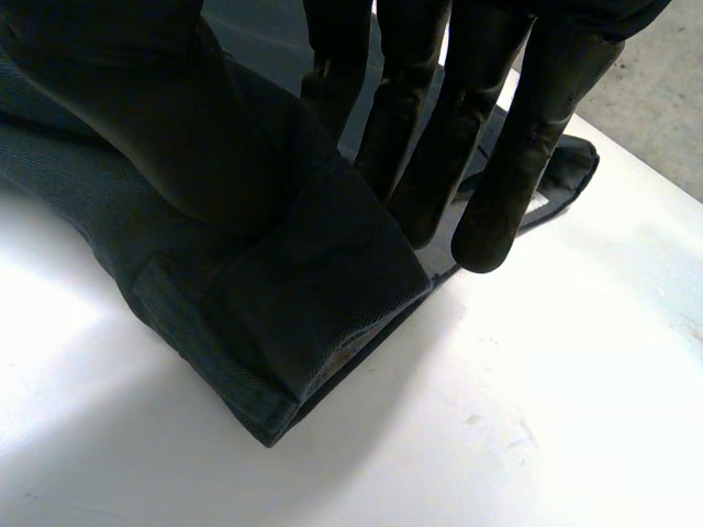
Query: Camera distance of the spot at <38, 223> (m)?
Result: 0.151 m
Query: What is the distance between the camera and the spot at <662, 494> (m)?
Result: 0.180 m
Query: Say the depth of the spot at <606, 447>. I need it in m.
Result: 0.185 m
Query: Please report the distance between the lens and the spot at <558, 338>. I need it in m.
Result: 0.224 m
